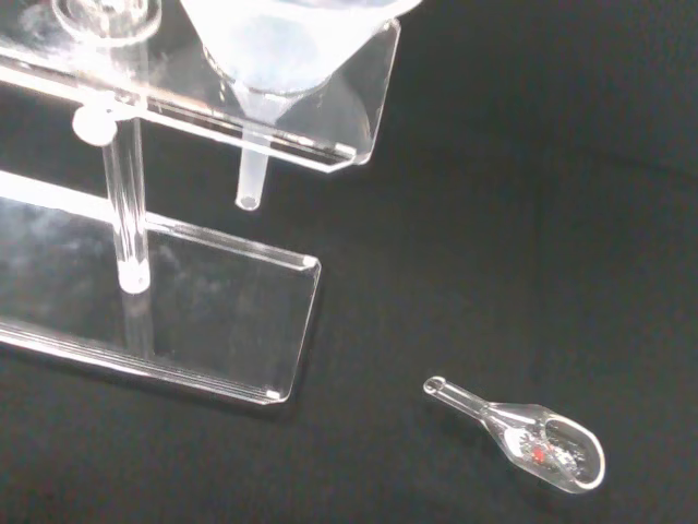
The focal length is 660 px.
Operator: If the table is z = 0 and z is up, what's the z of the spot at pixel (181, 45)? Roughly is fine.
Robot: 19 cm
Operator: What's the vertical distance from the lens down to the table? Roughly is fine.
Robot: 35 cm
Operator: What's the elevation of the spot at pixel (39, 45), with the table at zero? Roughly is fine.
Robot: 19 cm
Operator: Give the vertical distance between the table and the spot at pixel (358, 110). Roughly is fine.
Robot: 19 cm
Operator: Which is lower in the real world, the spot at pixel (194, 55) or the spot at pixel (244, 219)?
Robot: the spot at pixel (244, 219)
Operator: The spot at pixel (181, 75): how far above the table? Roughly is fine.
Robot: 19 cm
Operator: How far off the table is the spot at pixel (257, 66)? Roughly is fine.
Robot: 21 cm
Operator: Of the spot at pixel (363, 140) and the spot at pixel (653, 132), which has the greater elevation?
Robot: the spot at pixel (363, 140)
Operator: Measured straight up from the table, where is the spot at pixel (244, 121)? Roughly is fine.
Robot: 19 cm
